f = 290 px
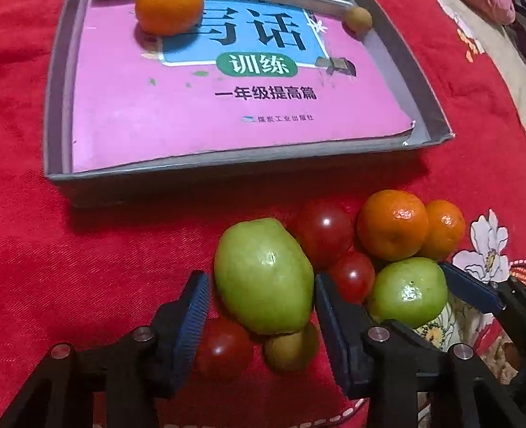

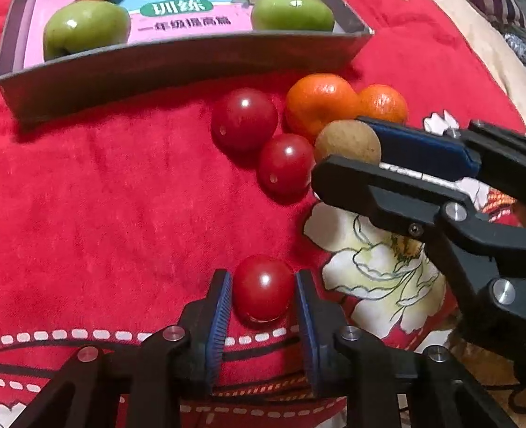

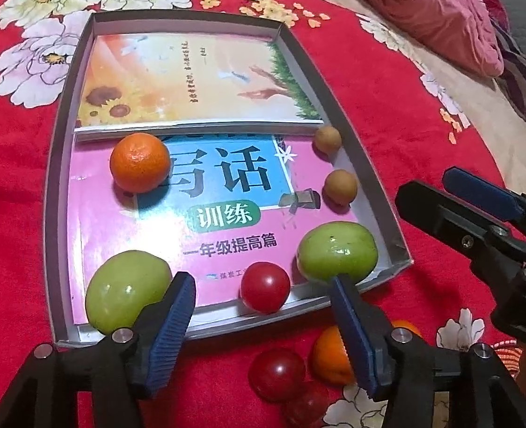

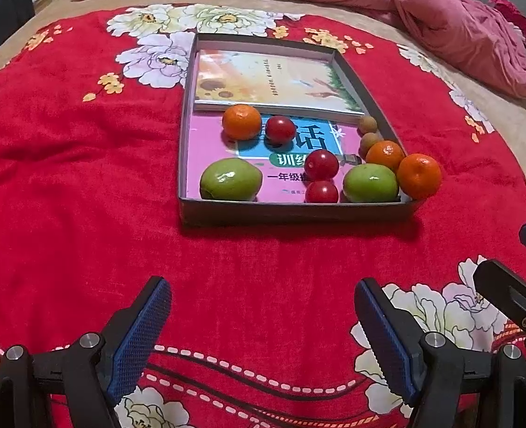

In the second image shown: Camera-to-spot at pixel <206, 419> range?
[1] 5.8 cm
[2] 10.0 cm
[2]
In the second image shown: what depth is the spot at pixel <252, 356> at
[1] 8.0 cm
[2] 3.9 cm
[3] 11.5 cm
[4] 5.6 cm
[3]
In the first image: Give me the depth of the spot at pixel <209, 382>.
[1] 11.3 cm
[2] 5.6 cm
[1]
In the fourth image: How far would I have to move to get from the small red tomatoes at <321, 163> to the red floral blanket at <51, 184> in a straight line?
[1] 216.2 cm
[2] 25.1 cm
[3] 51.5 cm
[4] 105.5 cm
[2]
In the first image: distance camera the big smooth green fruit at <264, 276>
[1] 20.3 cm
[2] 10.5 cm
[2]
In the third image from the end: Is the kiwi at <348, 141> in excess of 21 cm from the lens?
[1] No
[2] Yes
[1]
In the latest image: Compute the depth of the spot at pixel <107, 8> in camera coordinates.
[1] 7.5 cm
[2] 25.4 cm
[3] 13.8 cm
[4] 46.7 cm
[4]
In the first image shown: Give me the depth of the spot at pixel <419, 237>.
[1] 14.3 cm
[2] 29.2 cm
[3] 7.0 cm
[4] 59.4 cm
[1]
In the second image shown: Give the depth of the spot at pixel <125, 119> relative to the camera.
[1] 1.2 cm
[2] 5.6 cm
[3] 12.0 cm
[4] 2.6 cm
[3]
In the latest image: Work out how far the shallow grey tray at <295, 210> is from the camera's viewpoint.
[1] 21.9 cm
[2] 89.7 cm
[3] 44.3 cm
[1]
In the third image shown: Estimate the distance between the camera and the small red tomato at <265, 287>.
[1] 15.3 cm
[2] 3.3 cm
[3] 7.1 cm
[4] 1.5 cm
[1]
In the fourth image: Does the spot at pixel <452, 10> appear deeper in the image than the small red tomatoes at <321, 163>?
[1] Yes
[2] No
[1]
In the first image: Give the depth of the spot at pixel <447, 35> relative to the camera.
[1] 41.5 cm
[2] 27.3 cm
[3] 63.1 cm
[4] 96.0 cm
[2]
